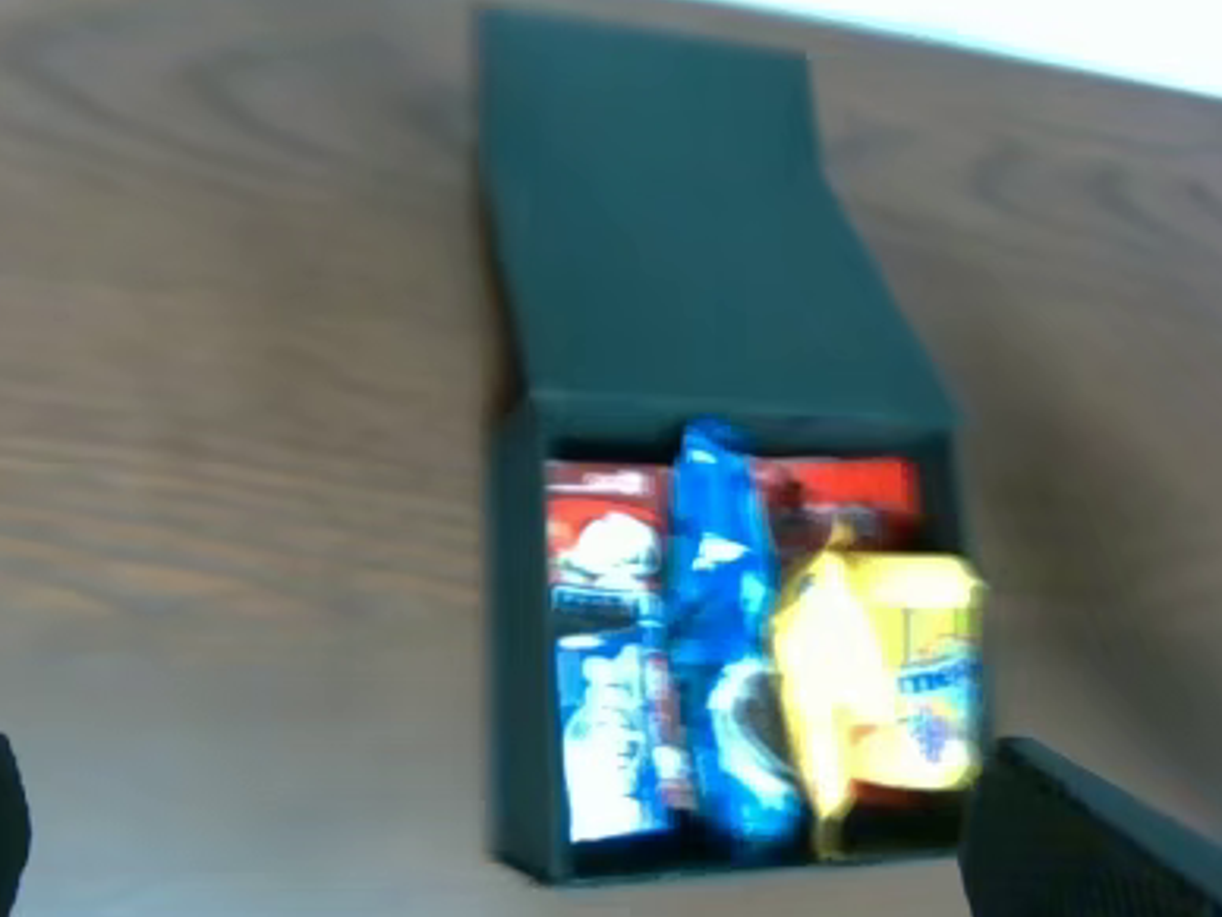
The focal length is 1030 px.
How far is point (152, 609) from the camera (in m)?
0.418
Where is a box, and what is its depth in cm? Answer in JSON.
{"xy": [691, 285], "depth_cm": 47.0}
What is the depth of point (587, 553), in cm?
41.4
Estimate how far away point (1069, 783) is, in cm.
7.9
